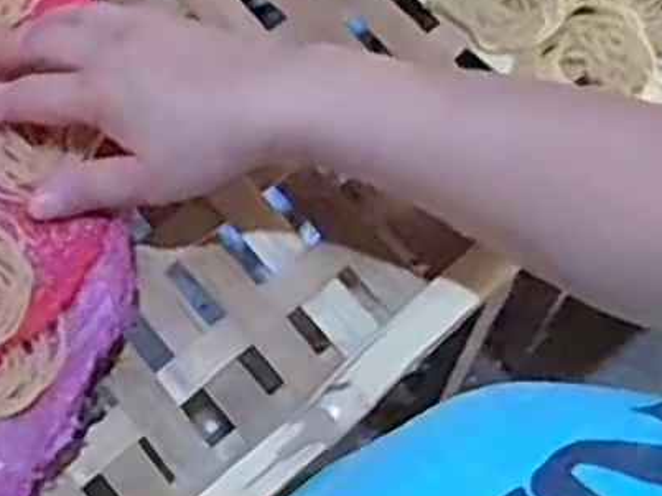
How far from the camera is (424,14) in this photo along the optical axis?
564 mm

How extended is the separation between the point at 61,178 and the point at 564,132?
0.21 m

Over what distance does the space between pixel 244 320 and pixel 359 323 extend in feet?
0.17

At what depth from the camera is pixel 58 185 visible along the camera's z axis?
47.4cm

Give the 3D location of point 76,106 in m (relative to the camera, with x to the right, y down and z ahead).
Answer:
(-0.106, -0.059, 0.457)

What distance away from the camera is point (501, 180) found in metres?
0.43

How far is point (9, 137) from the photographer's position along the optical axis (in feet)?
1.58

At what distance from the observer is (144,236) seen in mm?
495

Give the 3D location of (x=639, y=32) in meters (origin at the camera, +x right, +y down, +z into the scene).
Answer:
(0.147, -0.102, 0.551)

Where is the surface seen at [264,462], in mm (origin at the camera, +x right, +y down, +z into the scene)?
(-28, 90, 453)

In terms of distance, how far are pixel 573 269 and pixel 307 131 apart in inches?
4.65

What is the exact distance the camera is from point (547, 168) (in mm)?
428

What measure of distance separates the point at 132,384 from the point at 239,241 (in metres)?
0.08

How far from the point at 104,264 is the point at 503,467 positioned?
20.1cm

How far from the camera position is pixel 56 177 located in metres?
0.47

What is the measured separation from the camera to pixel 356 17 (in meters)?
0.55

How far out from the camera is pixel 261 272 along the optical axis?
0.49 metres

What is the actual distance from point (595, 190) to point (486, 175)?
0.134 ft
